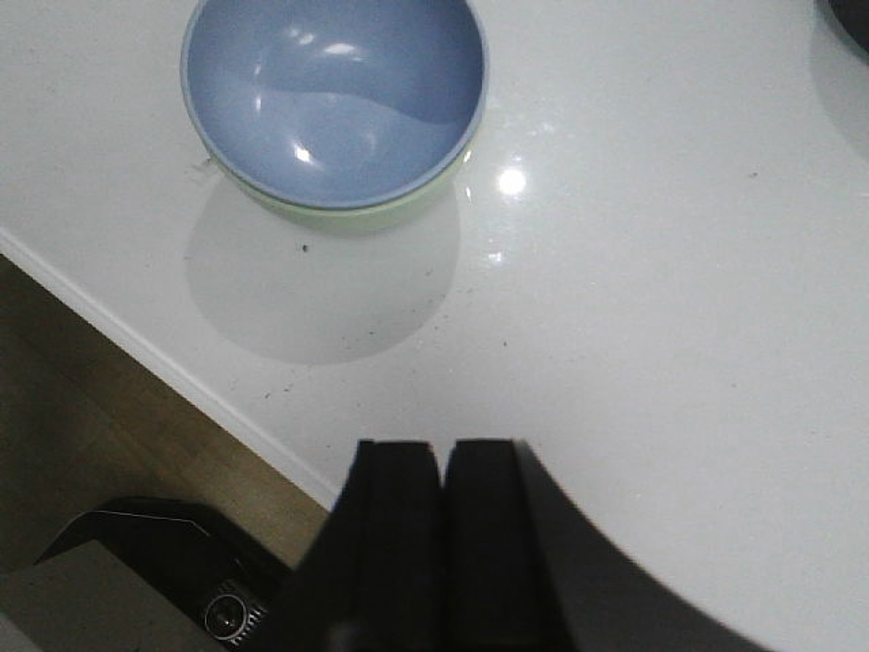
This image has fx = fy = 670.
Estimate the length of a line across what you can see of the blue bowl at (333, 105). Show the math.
Actual size ~ 13.0 cm
Opposite edges: (186, 105), (482, 105)
Apparent size = 482 - 186 = 296 px
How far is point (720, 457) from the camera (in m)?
0.311
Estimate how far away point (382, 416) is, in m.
0.316
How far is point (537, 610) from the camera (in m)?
0.076
